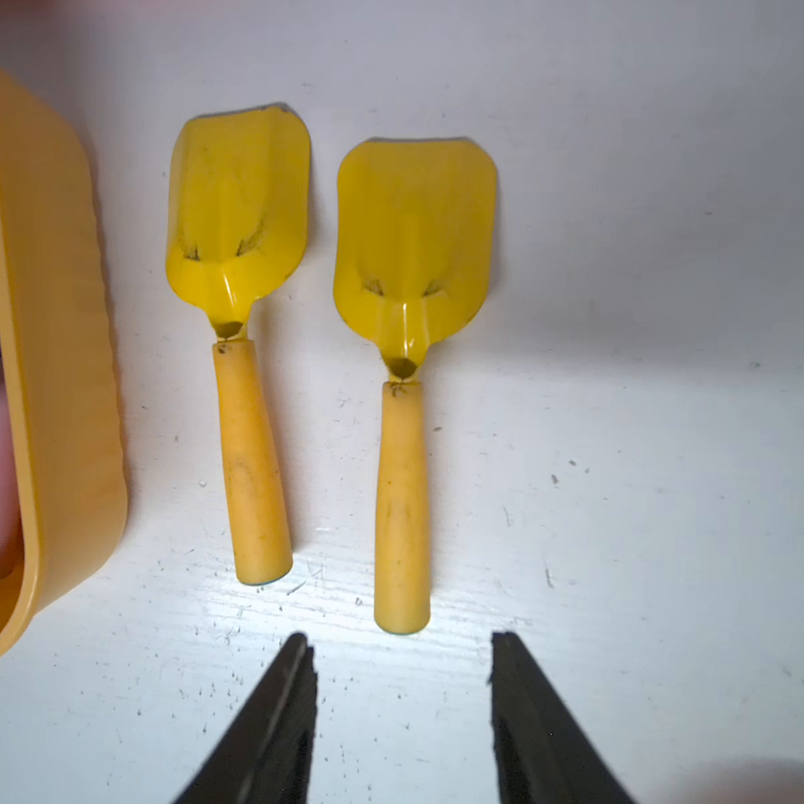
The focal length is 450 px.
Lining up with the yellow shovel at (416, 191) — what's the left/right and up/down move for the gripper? Right 0.6 cm; up 7.6 cm.
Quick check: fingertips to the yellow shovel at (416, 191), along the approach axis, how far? 14.4 cm.
